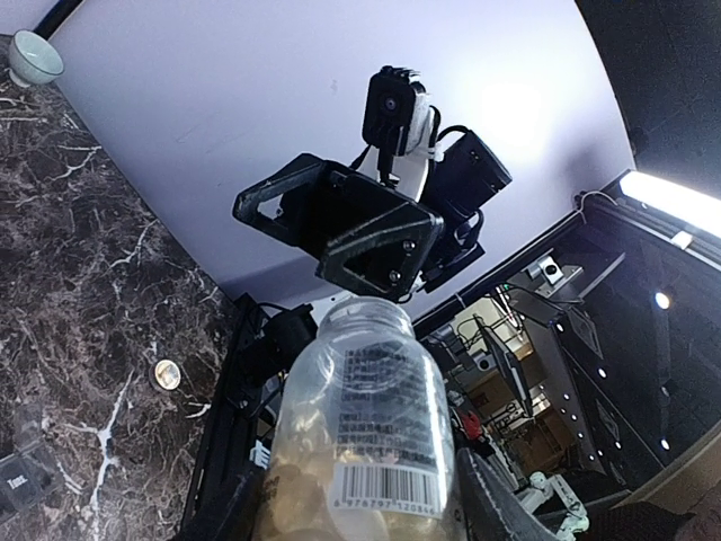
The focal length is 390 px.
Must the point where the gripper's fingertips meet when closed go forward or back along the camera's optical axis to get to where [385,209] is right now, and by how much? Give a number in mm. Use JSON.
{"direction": "forward", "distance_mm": 153}

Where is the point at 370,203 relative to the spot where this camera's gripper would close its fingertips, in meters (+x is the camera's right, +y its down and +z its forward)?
(0.010, -0.099, 0.158)

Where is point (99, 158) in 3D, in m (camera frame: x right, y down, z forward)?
(-0.429, -0.194, 0.544)

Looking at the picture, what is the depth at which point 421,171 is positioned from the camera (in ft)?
0.900

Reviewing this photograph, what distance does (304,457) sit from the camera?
7.9cm

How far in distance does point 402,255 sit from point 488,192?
117 millimetres

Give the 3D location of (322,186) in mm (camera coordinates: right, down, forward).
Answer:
(-20, -62, 276)

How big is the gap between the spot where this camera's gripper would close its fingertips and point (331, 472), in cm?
2.4

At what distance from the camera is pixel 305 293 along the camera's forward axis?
2.641 feet

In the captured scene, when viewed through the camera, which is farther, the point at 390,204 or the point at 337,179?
the point at 337,179

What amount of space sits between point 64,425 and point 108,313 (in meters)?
0.167

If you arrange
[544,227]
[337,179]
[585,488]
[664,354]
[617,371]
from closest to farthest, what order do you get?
[337,179], [544,227], [585,488], [664,354], [617,371]

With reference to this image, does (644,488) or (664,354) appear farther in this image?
(664,354)

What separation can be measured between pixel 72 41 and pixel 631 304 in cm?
488.7

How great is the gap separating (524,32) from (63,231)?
853mm

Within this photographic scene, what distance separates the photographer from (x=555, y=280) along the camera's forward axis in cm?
78.4

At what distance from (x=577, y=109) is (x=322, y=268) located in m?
0.782

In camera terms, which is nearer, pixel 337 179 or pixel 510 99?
pixel 337 179

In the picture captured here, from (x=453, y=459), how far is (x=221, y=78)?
0.710 metres

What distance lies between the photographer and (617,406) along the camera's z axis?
14.368ft

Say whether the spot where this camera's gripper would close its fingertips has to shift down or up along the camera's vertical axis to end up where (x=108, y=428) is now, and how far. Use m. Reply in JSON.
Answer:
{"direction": "down", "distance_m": 0.101}

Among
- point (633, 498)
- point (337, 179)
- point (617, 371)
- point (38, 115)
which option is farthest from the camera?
point (617, 371)

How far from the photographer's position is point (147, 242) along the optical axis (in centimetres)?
55.9

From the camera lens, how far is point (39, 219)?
0.362 m

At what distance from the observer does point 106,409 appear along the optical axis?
322 millimetres

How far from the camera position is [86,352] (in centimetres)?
33.9

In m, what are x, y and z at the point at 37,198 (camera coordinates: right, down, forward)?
(-0.396, -0.093, 0.371)
